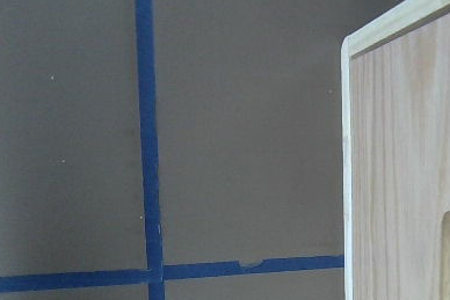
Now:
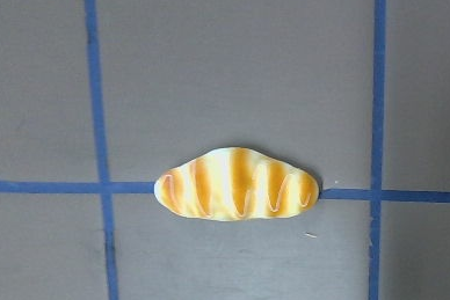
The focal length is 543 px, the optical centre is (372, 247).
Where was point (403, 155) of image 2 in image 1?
out of view
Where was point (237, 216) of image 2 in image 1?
out of view
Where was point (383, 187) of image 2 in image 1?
out of view
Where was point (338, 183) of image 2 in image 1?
out of view
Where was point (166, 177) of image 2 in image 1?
out of view
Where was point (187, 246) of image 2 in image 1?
out of view
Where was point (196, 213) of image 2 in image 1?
out of view
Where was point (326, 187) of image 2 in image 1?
out of view
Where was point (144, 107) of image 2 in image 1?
out of view
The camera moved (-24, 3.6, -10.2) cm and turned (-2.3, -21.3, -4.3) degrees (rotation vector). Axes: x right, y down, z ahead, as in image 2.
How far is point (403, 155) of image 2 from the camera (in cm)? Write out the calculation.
In image 1: out of view, so can't triangulate
Depth: about 46.3 cm
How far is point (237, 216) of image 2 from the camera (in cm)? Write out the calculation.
In image 1: out of view, so can't triangulate
Depth: about 44.7 cm
